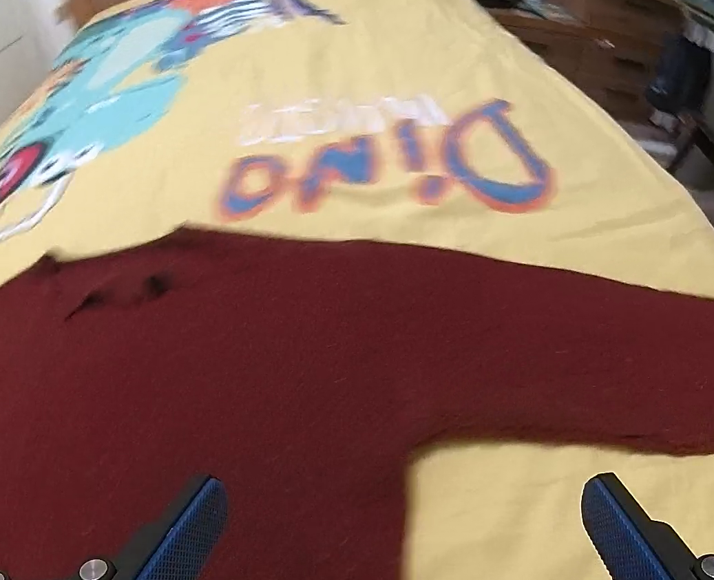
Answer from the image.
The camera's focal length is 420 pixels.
### Compared with the point at (395, 256), is the sweater located at (244, 378) closer to the camera?
Yep.

### Is the camera closer to the point at (222, 271) than to the point at (470, 157)?
Yep.

### What distance separates the point at (665, 495) from the camera?
21.6cm.

### How much farther into the scene does the point at (445, 142) lie than the point at (116, 349)?
16.8cm.

